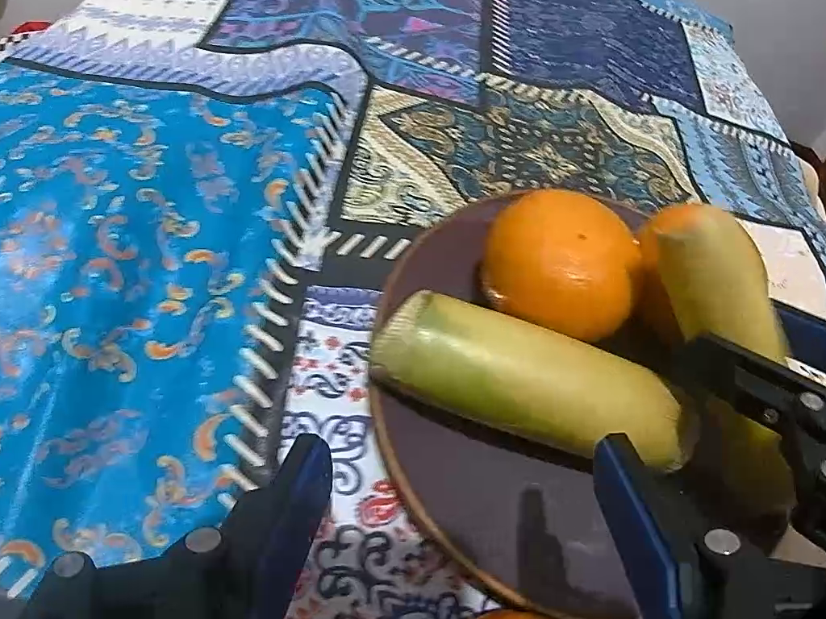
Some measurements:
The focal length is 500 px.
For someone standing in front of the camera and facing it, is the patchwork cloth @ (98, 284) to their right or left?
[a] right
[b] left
[a] right

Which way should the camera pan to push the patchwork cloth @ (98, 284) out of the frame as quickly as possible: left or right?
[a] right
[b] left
[a] right

